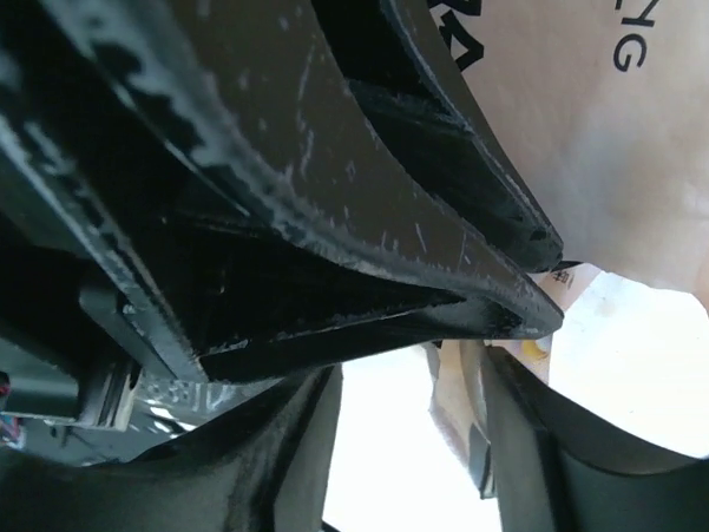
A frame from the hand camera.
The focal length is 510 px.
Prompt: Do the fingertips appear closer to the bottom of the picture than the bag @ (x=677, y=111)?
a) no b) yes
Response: b)

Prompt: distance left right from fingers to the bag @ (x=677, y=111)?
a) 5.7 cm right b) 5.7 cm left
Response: a)

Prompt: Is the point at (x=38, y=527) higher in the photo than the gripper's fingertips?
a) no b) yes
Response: a)

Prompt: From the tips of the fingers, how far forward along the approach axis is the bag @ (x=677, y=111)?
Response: 1.8 cm.

